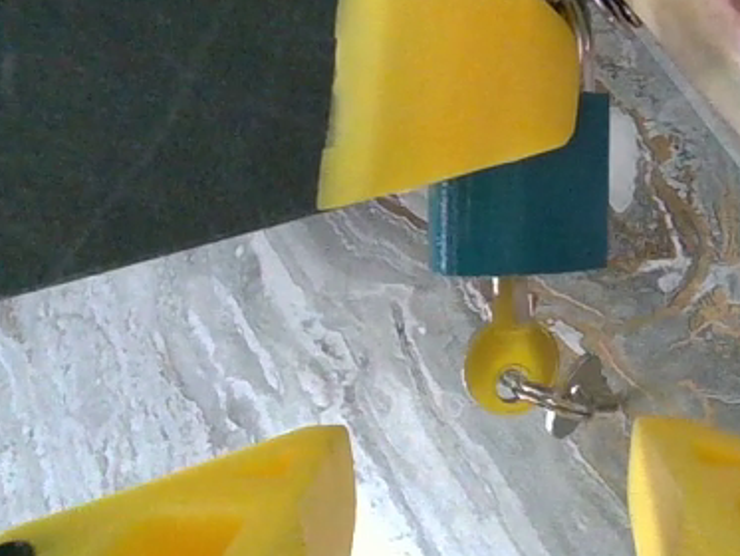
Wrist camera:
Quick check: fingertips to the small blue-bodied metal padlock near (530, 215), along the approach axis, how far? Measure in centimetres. Measured along the approach axis, the fingertips are short of the small blue-bodied metal padlock near (530, 215) by 2.5 centimetres.
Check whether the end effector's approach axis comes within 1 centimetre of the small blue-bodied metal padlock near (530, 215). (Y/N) N
